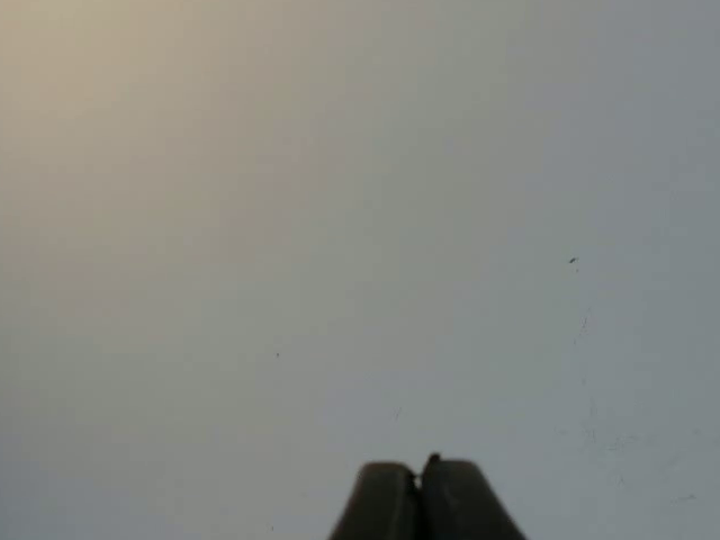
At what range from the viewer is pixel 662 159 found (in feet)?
0.857

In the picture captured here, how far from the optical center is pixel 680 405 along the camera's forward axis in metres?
0.267

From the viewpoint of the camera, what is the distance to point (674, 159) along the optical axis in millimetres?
260

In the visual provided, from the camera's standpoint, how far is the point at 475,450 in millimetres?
291

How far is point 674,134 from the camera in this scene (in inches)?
10.20

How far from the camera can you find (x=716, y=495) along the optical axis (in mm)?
266

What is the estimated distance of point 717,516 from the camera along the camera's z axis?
266 millimetres
